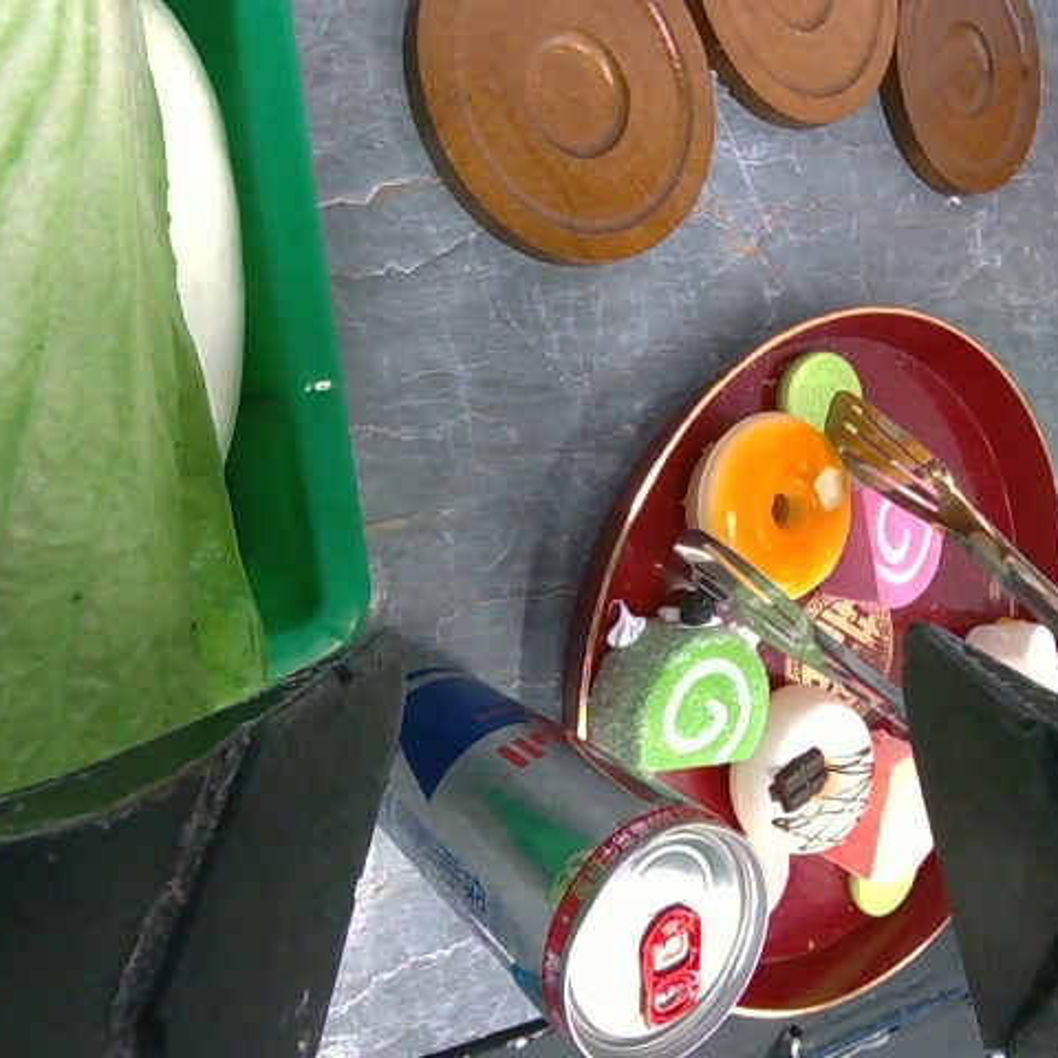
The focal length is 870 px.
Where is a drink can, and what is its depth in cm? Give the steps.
Pixel: (616, 898)
Edges: (503, 960), (616, 763)
Size in the image = √((616 - 503)² + (960 - 763)²) = 227 px
Actual size ≈ 4.6 cm
Distance from the camera = focal length × actual size / size in the image = 870 × 4.6 / 227 = 17.6 cm
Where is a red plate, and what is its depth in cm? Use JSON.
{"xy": [929, 375], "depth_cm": 40.4}
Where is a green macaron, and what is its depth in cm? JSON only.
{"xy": [816, 375], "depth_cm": 34.9}
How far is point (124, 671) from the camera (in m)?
0.116
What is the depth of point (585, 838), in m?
0.172
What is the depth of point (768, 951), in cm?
38.3
